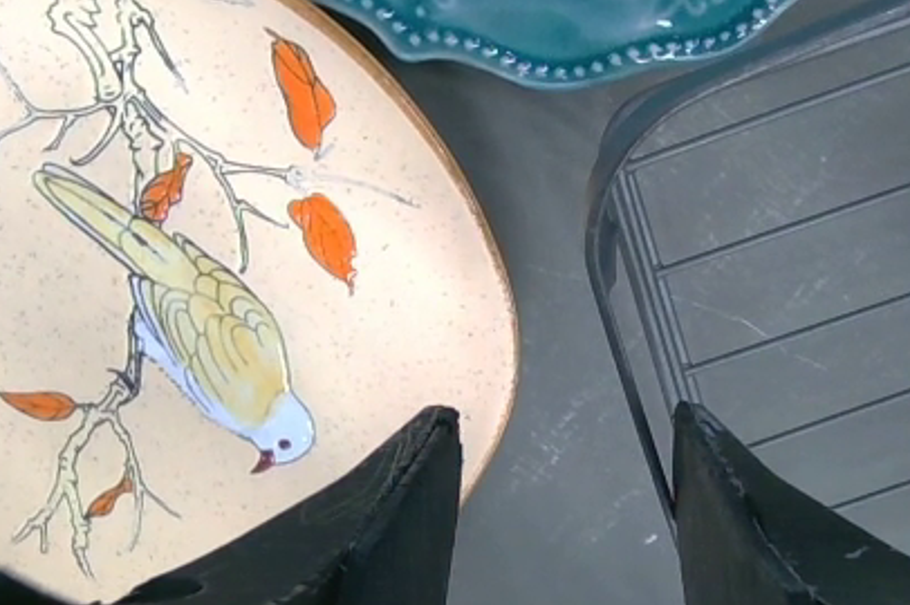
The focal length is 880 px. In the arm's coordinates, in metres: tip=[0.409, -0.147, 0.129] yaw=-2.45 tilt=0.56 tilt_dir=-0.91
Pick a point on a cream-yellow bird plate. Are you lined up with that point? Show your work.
Cream-yellow bird plate: pixel (164, 256)
Spot straight below the gripper: (560, 264)
Offset right in the image: about -0.109 m
Offset up in the image: about 0.008 m
Image right, in the arm's axes = (cos(yaw), sin(yaw)) = (cos(-2.45), sin(-2.45)) = (-0.770, -0.638)
Image up, in the arm's axes = (-sin(yaw), cos(yaw)) = (0.638, -0.770)
Move = offset right * image right + offset up * image up = -0.109 * (-0.770, -0.638) + 0.008 * (0.638, -0.770) = (0.089, 0.063) m
Target = tip + move = (0.409, -0.147) + (0.089, 0.063) = (0.498, -0.084) m
Length of the move = sqrt(0.089^2 + 0.063^2) = 0.109 m
Lined up (within 0.02 m)? 0.109 >= 0.02, so no
